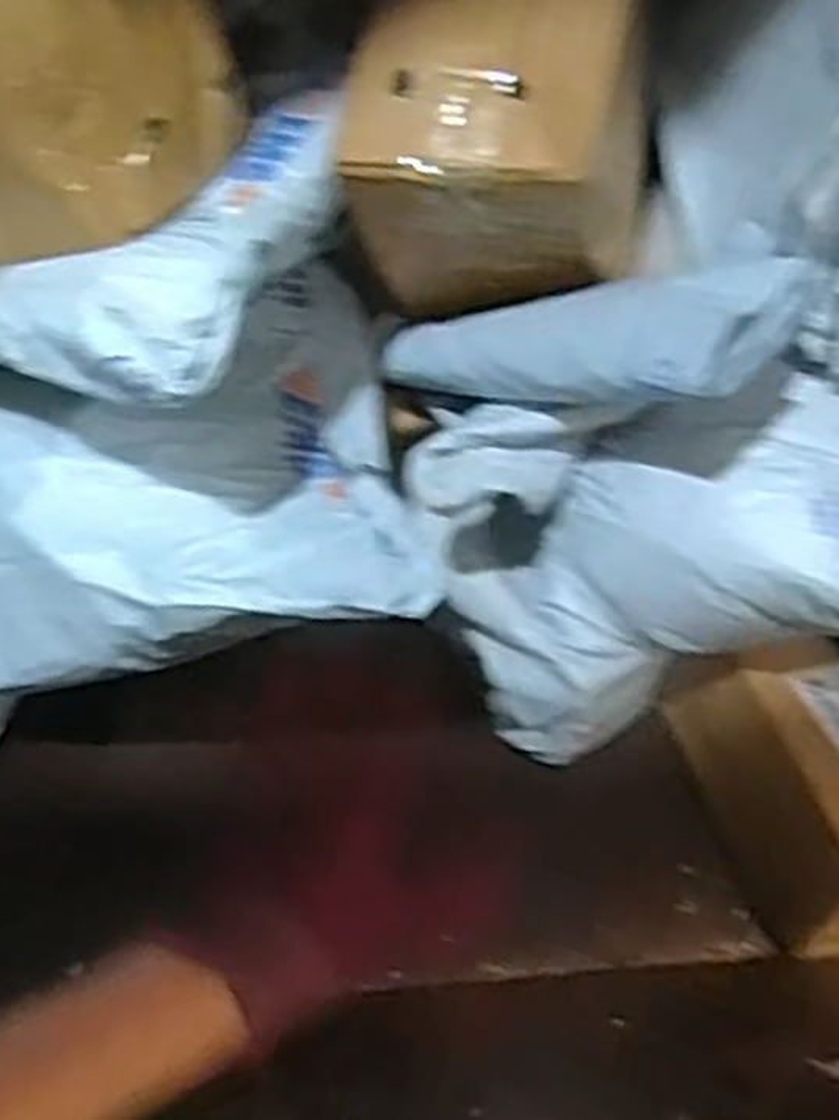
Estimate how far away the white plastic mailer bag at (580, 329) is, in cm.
67.3
